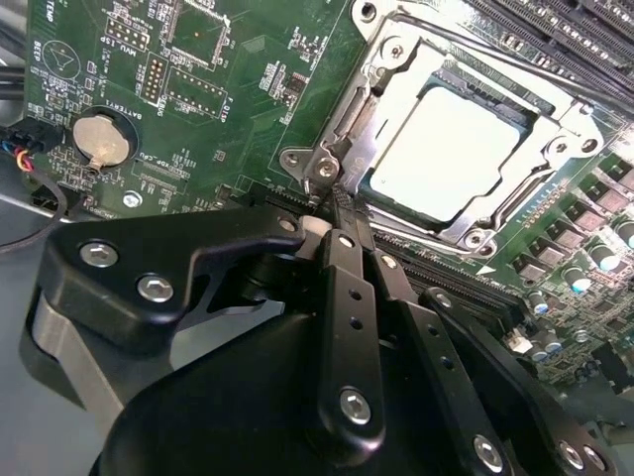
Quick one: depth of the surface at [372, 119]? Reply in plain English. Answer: The distance from the camera to the surface at [372, 119] is 13.3 cm.
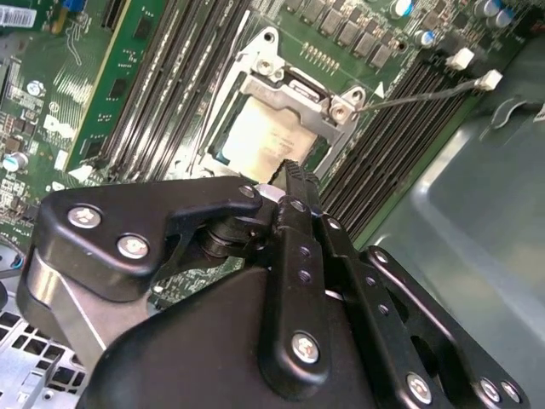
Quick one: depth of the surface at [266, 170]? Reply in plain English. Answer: The distance from the camera to the surface at [266, 170] is 19.3 cm.
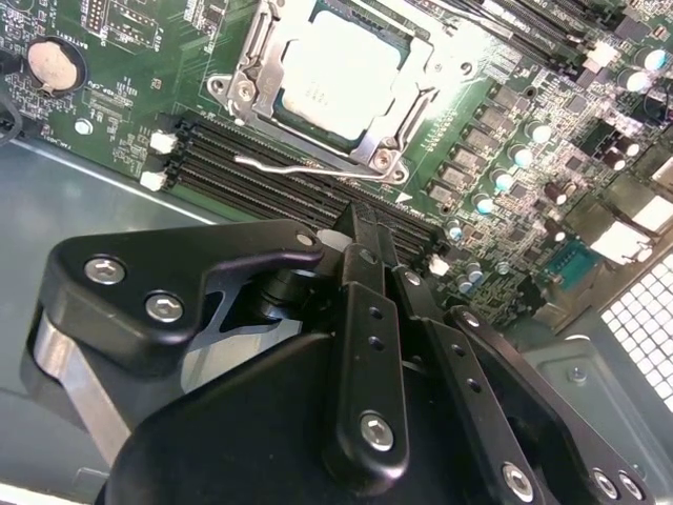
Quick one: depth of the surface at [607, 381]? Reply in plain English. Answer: The distance from the camera to the surface at [607, 381] is 18.2 cm.
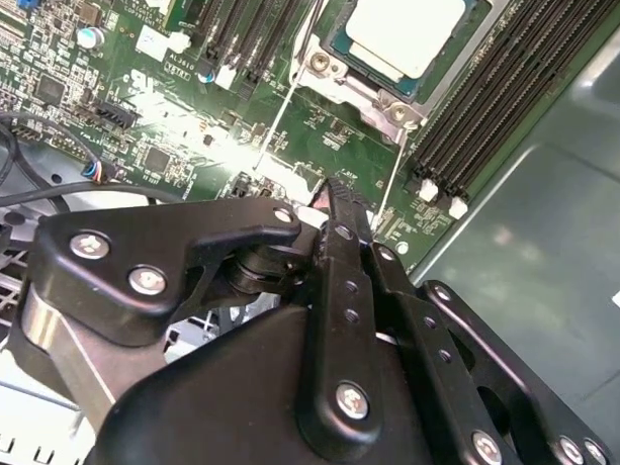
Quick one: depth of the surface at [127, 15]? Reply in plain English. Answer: The distance from the camera to the surface at [127, 15] is 18.1 cm.
